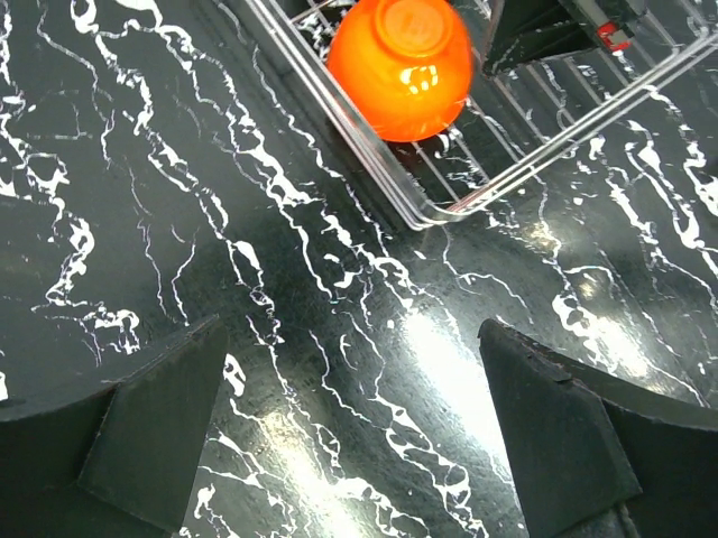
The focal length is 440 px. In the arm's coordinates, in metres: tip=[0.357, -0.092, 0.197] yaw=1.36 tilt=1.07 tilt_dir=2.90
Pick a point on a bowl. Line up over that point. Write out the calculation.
Bowl: pixel (399, 61)
Going straight down, the gripper lands at: (342, 346)
Error right in the image ≈ 0.031 m
Error up in the image ≈ 0.183 m
Image right, in the arm's axes = (cos(yaw), sin(yaw)) = (cos(1.36), sin(1.36)) = (0.209, 0.978)
Image up, in the arm's axes = (-sin(yaw), cos(yaw)) = (-0.978, 0.209)
Move = error right * image right + error up * image up = 0.031 * (0.209, 0.978) + 0.183 * (-0.978, 0.209) = (-0.172, 0.069) m
Goal = tip + move = (0.357, -0.092) + (-0.172, 0.069) = (0.185, -0.023) m
Distance to move = sqrt((-0.172)^2 + 0.069^2) = 0.185 m
Lined up before moving (within 0.02 m)? 0.185 >= 0.02, so no
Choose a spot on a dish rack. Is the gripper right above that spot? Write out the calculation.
Dish rack: pixel (524, 117)
Going straight down, the gripper lands at: (342, 346)
Error right in the image ≈ 0.151 m
Error up in the image ≈ 0.196 m
Image right, in the arm's axes = (cos(yaw), sin(yaw)) = (cos(1.36), sin(1.36)) = (0.209, 0.978)
Image up, in the arm's axes = (-sin(yaw), cos(yaw)) = (-0.978, 0.209)
Move = error right * image right + error up * image up = 0.151 * (0.209, 0.978) + 0.196 * (-0.978, 0.209) = (-0.160, 0.189) m
Goal = tip + move = (0.357, -0.092) + (-0.160, 0.189) = (0.197, 0.097) m
Distance to move = sqrt((-0.160)^2 + 0.189^2) = 0.248 m
Lined up (within 0.02 m)? 0.248 >= 0.02, so no
